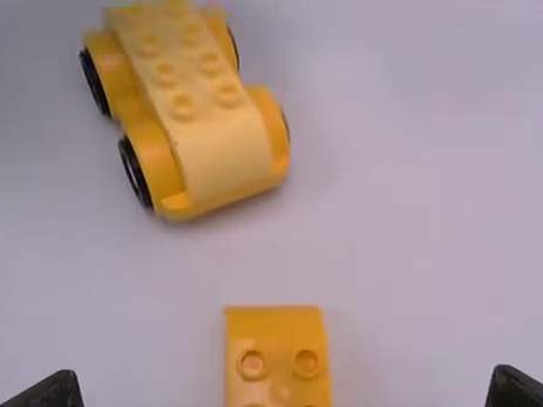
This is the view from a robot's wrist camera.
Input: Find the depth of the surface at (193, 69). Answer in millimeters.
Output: 166mm
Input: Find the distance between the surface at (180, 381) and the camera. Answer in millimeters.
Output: 150mm
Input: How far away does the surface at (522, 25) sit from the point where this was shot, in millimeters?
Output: 269mm
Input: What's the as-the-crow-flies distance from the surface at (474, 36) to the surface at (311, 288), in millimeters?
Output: 183mm
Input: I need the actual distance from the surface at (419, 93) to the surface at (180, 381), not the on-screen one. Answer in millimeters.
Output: 175mm
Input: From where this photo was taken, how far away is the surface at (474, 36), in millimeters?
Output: 258mm
